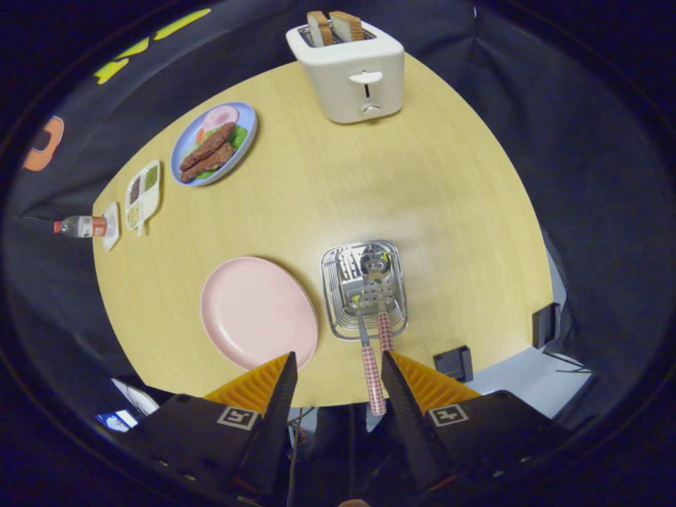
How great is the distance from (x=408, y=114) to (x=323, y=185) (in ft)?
0.694

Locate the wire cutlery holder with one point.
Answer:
(331, 295)

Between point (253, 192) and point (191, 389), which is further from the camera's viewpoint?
point (191, 389)

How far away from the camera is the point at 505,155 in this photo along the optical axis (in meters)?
0.279

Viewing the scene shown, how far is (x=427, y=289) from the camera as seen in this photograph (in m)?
0.302

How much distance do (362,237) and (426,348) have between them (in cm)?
21.6

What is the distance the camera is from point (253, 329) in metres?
0.332

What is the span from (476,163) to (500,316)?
0.945 ft

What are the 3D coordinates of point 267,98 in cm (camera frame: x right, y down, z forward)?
(-14.5, -36.2, 33.5)

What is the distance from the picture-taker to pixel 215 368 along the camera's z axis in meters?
0.353

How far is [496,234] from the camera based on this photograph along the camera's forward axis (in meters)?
0.286

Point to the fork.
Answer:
(358, 310)

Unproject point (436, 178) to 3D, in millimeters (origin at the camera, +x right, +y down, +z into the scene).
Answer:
(146, -129, 299)

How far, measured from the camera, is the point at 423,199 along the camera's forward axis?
302mm

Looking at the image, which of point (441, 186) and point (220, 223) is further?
point (220, 223)

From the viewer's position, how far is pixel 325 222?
12.67 inches

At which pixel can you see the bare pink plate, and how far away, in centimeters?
[257,310], 33.0 centimeters

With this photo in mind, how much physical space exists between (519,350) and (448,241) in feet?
0.911

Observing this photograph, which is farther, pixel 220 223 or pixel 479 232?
pixel 220 223

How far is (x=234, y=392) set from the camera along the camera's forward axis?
8.1 centimetres
